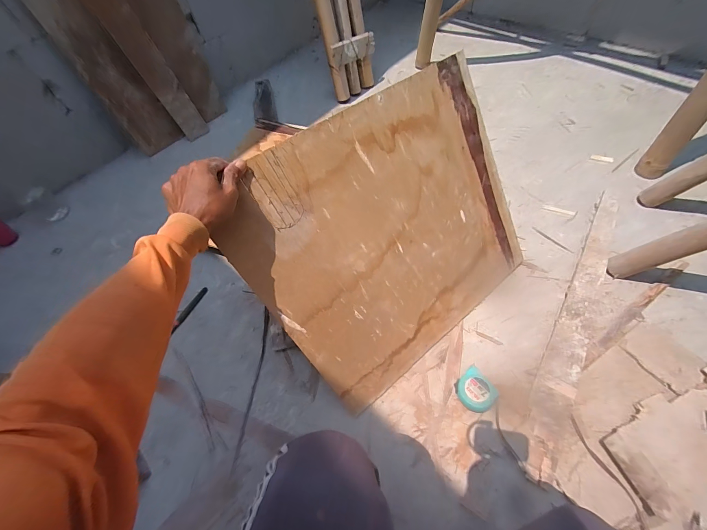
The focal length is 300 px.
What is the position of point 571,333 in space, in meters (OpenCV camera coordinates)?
(0.485, 0.154, 0.668)

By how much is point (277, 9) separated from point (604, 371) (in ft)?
5.80

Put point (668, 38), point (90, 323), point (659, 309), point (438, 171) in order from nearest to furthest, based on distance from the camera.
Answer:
point (90, 323), point (438, 171), point (659, 309), point (668, 38)

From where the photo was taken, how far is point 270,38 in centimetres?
138.1

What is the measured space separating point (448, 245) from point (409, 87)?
329 mm

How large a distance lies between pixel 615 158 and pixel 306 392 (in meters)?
1.22

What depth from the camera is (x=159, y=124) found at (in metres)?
1.14

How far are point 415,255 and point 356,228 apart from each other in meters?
0.16

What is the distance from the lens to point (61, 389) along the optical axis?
230 mm

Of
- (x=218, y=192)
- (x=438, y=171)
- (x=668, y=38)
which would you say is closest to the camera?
(x=218, y=192)

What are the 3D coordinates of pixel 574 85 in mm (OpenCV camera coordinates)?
(898, -730, 1220)

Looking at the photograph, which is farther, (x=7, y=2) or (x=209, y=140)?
(x=209, y=140)

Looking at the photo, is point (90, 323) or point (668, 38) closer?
point (90, 323)

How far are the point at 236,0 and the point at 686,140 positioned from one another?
163.6 cm

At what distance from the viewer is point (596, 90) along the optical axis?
3.896 feet

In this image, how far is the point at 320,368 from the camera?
1.913ft

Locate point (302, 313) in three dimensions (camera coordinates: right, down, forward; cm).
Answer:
(-9.2, 8.9, 54.6)

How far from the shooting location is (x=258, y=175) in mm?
457

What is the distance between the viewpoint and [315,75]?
4.746 ft

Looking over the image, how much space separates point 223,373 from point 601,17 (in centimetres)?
208.4

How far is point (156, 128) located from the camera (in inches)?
44.74

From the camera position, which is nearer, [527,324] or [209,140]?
[527,324]

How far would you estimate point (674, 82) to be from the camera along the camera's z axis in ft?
4.13
